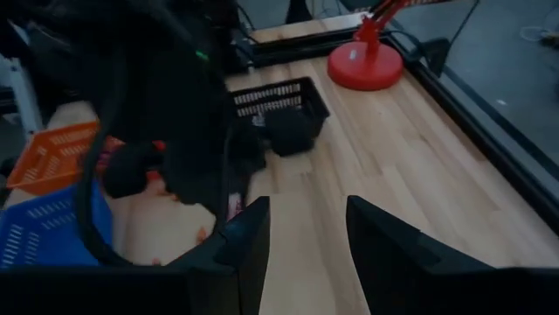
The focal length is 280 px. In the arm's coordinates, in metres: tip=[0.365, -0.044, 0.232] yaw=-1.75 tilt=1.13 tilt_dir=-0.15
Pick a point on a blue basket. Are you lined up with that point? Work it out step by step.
Blue basket: pixel (39, 236)
Going straight down, the gripper lands: below the picture
Gap right in the picture ≈ -0.351 m
Gap up in the picture ≈ 0.122 m
Picture right, in the arm's axes = (cos(yaw), sin(yaw)) = (cos(-1.75), sin(-1.75)) = (-0.178, -0.984)
Picture up, in the arm's axes = (-sin(yaw), cos(yaw)) = (0.984, -0.178)
Move = gap right × picture right + gap up × picture up = -0.351 × (-0.178, -0.984) + 0.122 × (0.984, -0.178) = (0.183, 0.324) m
Target = tip + move = (0.365, -0.044) + (0.183, 0.324) = (0.548, 0.280) m
Length of the move = √(0.183² + 0.324²) = 0.372 m
Lined up (within 0.02 m)? 0.372 ≥ 0.02, so no
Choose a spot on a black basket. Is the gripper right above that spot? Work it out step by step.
Black basket: pixel (293, 93)
Going straight down, the gripper lands: below the picture
Gap right in the picture ≈ -0.005 m
Gap up in the picture ≈ 0.367 m
Picture right, in the arm's axes = (cos(yaw), sin(yaw)) = (cos(-1.75), sin(-1.75)) = (-0.178, -0.984)
Picture up, in the arm's axes = (-sin(yaw), cos(yaw)) = (0.984, -0.178)
Move = gap right × picture right + gap up × picture up = -0.005 × (-0.178, -0.984) + 0.367 × (0.984, -0.178) = (0.362, -0.060) m
Target = tip + move = (0.365, -0.044) + (0.362, -0.060) = (0.727, -0.104) m
Length of the move = √(0.362² + (-0.060)²) = 0.367 m
Lined up (within 0.02 m)? 0.367 ≥ 0.02, so no
